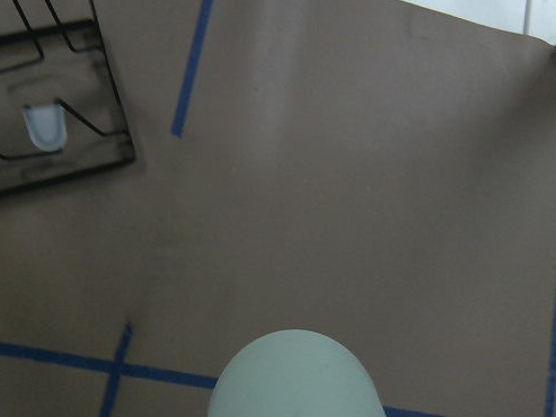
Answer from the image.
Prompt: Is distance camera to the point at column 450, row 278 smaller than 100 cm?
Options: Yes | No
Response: Yes

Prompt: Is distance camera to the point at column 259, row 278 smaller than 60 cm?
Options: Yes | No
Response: Yes

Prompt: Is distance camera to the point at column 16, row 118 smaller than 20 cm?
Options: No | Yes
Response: No

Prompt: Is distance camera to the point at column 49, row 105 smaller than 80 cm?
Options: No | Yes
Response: Yes

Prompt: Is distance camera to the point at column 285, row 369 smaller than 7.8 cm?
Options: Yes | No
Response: No

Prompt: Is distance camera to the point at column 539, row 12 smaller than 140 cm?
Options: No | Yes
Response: Yes

